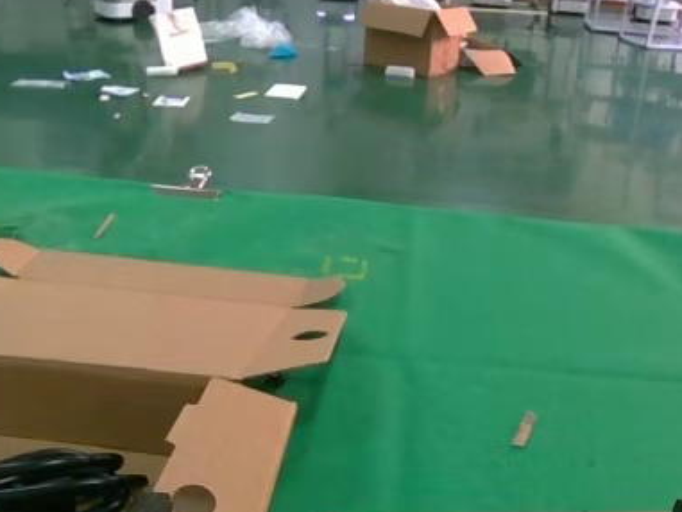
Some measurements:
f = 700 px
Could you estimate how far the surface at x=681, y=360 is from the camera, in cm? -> About 52.5 centimetres.
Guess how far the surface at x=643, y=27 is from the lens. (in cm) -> About 494.0 centimetres.
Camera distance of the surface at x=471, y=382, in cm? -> About 49.8 centimetres.
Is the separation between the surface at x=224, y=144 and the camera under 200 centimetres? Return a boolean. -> False
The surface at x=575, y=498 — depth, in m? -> About 0.405 metres.
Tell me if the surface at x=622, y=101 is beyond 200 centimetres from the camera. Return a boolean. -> True
